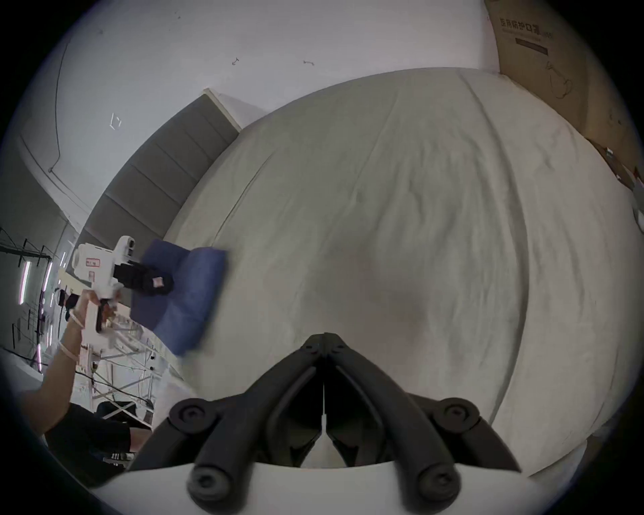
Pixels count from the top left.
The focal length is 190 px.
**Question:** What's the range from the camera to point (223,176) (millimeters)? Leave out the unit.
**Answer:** 546

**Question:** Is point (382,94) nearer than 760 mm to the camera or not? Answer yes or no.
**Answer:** yes

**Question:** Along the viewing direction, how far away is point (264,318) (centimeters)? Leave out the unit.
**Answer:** 21

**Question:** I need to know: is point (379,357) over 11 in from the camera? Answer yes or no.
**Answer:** no

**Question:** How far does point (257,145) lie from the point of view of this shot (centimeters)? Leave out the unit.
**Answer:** 56

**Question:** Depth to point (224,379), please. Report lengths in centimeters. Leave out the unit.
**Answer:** 19

